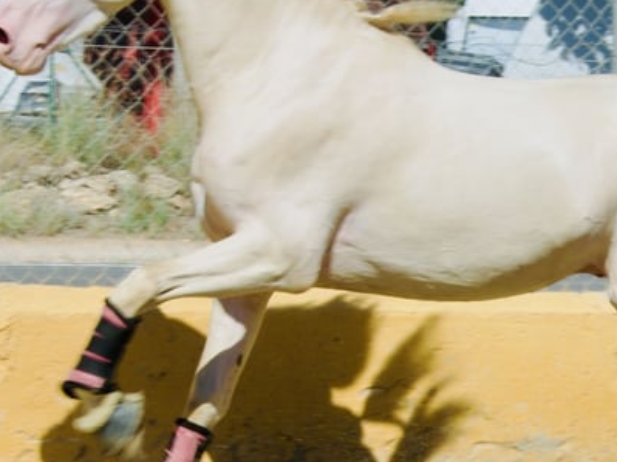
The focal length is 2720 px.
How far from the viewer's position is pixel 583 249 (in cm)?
874

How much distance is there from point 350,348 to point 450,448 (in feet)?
1.82

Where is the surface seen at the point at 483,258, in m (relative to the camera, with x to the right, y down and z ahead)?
(0.55, 0.09, 8.56)

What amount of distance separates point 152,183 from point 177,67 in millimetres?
491

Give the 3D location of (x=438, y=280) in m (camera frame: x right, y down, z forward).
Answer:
(0.41, 0.16, 8.63)

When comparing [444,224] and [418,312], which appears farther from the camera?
[418,312]

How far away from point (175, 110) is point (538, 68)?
5.19 feet

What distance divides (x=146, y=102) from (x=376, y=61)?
1.82 metres

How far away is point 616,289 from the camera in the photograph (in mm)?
8790

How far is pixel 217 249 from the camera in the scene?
8268mm

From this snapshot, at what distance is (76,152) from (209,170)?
82.4 inches

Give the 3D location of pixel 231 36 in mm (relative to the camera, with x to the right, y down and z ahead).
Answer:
(-247, -623, 8706)

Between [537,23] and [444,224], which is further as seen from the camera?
[537,23]

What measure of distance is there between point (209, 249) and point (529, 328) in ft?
8.01

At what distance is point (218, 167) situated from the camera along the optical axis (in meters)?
8.42

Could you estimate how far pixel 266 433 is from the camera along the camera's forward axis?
1014 cm

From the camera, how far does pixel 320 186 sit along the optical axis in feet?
27.6

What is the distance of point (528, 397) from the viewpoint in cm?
1041

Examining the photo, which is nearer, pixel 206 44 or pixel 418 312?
pixel 206 44

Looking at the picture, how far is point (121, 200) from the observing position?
414 inches

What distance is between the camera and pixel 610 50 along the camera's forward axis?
10.9 m
